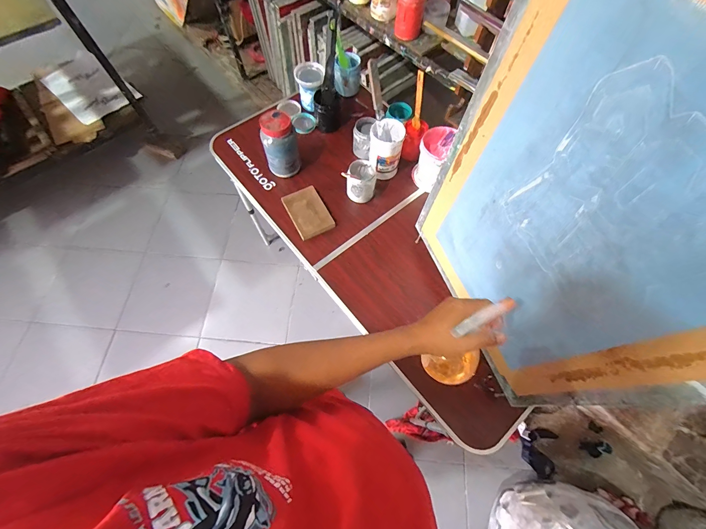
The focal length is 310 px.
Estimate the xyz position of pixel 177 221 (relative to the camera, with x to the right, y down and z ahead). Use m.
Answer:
(-0.895, -0.219, 1.577)

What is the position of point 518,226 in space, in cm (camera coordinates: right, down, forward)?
(25.6, -5.9, 47.8)

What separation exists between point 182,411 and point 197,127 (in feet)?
6.715

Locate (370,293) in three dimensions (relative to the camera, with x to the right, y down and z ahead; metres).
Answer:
(0.046, 0.074, 0.797)

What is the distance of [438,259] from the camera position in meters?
0.753

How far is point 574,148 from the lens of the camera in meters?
0.357

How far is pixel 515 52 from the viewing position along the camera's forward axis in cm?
38.9

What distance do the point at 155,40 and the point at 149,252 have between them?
5.148 ft

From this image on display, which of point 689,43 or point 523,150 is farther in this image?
point 523,150

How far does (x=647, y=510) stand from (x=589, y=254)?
1513 millimetres

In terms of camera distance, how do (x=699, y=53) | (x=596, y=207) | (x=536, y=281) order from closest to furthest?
(x=699, y=53) < (x=596, y=207) < (x=536, y=281)

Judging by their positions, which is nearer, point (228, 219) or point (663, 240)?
point (663, 240)

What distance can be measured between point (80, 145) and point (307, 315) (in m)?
1.365

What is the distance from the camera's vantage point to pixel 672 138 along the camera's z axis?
0.273 meters

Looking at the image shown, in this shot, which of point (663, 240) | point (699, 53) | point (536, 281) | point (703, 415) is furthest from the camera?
point (703, 415)

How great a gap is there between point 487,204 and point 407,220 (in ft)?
1.305

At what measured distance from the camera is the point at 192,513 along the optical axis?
0.184m

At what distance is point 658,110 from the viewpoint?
0.276 metres

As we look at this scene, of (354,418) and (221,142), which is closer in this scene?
(354,418)

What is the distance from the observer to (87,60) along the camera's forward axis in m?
1.701

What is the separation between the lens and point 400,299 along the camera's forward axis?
773 millimetres

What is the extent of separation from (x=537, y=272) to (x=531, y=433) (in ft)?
3.866

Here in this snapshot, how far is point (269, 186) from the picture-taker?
3.113 feet
